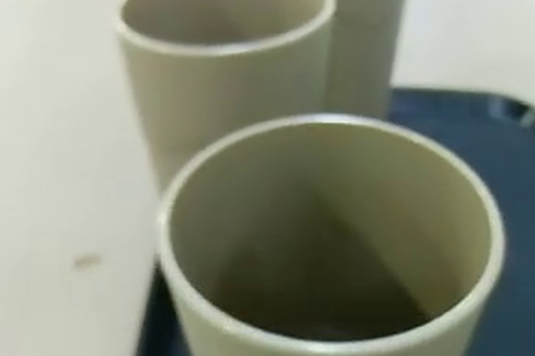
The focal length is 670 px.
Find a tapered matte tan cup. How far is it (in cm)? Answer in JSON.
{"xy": [239, 21], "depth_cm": 28.4}
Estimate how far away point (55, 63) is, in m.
0.512
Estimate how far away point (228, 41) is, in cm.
29.1
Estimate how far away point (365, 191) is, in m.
0.199
